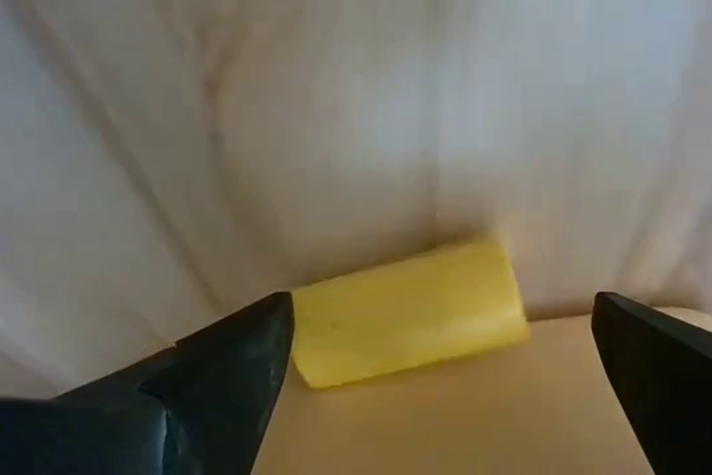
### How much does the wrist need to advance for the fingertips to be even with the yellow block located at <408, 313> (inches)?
0.2 inches.

